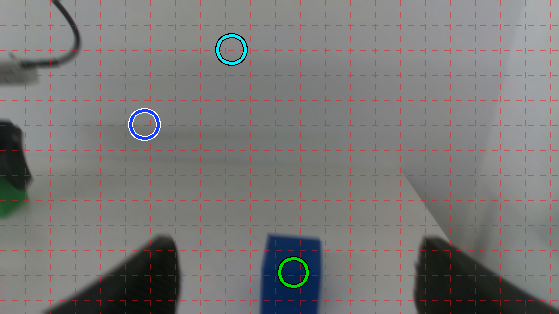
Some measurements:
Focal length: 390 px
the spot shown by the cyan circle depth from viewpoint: 0.594m
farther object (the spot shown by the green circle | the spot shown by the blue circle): the spot shown by the blue circle
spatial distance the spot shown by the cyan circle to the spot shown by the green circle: 0.383m
